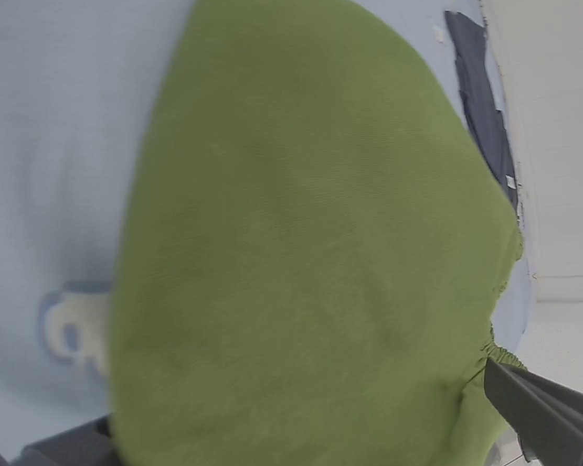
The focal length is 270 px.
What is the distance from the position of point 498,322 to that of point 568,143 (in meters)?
0.596

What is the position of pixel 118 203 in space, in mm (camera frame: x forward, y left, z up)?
(79, 53, 9)

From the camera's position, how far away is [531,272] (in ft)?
1.897

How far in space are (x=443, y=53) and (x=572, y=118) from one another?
59.7 centimetres

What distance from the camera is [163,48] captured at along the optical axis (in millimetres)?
85

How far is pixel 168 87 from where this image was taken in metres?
0.088

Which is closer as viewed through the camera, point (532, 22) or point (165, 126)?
point (165, 126)

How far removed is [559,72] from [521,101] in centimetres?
15.3

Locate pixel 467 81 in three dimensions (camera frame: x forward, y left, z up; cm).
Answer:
(31.9, -25.4, 23.5)

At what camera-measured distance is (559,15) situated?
1.365ft

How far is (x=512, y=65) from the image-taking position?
0.576 metres

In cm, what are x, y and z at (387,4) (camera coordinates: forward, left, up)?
(19.6, -7.7, 21.5)

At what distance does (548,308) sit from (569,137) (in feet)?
1.651

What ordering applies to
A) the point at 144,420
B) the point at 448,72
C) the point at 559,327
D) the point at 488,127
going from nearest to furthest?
1. the point at 144,420
2. the point at 448,72
3. the point at 488,127
4. the point at 559,327

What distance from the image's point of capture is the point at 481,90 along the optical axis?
35.4 centimetres

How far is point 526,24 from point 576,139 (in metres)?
0.429

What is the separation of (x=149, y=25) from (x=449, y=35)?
0.433 metres

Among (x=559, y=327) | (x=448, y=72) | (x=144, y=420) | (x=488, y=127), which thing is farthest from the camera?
(x=559, y=327)

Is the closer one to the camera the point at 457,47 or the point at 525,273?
the point at 457,47

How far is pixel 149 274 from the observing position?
82 mm

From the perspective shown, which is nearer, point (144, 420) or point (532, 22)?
point (144, 420)

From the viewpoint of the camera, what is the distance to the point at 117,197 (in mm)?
79

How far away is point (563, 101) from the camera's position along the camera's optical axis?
468 mm
